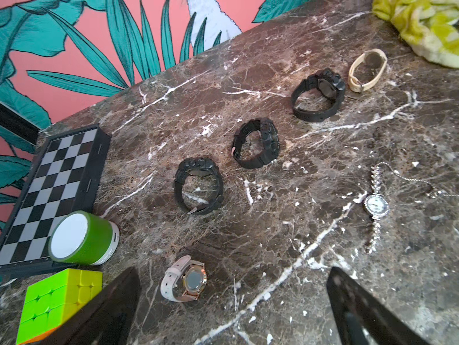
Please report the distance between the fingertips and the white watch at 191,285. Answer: The gap is 0.178 m.
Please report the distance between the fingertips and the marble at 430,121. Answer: The gap is 0.355 m.
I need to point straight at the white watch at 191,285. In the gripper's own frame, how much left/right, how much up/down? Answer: You'd move 0.050 m left and 0.145 m down.
